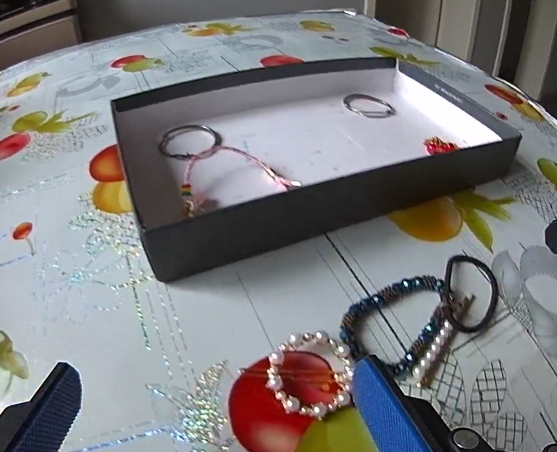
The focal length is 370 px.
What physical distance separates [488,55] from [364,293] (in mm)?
2681

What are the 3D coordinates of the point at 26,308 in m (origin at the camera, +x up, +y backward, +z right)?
(-0.044, -0.170, -0.140)

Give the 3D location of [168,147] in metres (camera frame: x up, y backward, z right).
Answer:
(0.063, -0.281, -0.085)

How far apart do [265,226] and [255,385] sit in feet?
0.260

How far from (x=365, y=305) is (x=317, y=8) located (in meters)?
1.695

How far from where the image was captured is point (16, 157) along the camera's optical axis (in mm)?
286

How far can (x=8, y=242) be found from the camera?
0.207 meters

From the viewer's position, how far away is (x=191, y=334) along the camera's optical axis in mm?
168

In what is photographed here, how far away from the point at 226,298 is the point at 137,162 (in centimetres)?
14.2

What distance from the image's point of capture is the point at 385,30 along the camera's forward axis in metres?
0.621

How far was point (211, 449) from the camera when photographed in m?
0.128

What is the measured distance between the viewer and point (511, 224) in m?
0.237

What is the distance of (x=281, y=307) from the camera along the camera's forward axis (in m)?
0.182

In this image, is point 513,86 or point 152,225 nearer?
point 152,225

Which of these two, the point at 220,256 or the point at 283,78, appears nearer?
the point at 220,256

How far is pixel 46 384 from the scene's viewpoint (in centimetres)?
8.0

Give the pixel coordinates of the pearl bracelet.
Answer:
[309, 376]

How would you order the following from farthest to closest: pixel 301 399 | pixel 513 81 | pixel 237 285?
pixel 513 81 → pixel 237 285 → pixel 301 399

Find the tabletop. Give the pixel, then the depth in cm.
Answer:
(128, 325), 16.9 cm
